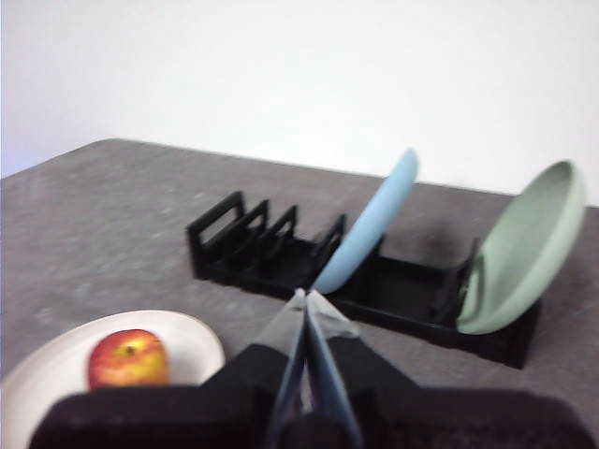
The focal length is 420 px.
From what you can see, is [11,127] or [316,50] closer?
[316,50]

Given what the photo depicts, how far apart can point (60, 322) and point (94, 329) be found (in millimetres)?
69

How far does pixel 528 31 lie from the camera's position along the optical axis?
2.077 feet

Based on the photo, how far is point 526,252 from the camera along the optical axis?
1.456 feet

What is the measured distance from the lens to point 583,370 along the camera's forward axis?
417mm

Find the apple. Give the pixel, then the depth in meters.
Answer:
[127, 357], 0.360 meters

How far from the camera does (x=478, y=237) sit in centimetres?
63.8

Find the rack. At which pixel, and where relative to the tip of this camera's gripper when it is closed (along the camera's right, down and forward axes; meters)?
(282, 253), offset (-0.035, 0.017, 0.453)

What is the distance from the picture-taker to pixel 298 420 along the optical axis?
8.2 cm

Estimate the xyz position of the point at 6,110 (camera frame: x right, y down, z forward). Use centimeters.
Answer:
(-82.8, -31.0, 116.2)

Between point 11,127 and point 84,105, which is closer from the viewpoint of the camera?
point 84,105

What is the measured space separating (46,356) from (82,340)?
3.5 centimetres

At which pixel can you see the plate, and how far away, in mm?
[56, 375], 425 mm

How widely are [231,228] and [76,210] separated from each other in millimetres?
370

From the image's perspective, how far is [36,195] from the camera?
794mm

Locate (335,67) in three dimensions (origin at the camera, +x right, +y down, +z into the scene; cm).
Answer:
(5.2, -28.3, 77.1)

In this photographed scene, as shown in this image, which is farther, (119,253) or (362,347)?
(119,253)

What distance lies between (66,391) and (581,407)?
0.483 metres

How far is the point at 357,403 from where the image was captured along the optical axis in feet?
0.230

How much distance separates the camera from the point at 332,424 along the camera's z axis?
8.1 centimetres
